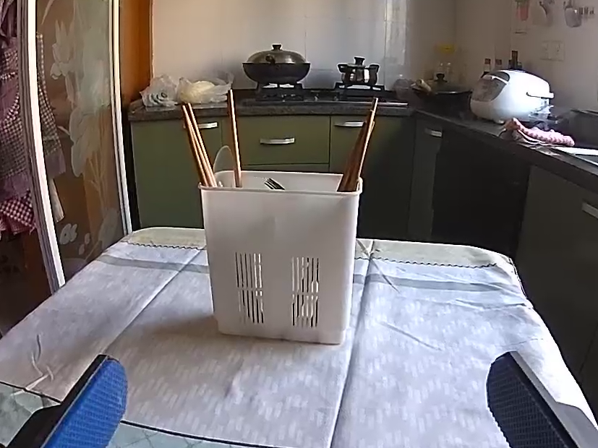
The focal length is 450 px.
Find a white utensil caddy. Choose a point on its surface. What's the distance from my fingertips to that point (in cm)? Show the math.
Where the fingertips would meet: at (305, 362), depth ≈ 12.9 cm
White utensil caddy: at (280, 261), depth ≈ 40.4 cm
Forward = object depth - fingertip depth = 40.4 - 12.9 = 27.5 cm
Right of the fingertips ≈ -2.0 cm
Down from the fingertips ≈ -1.6 cm
Total distance = sqrt(forward^2 + right^2 + down^2) = sqrt(27.5^2 + (-2.0)^2 + (-1.6)^2) = 27.6 cm
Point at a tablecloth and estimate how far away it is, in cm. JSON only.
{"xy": [277, 399], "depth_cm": 36.1}
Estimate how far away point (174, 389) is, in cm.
36.9
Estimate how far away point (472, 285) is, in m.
0.547
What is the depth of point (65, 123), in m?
1.143
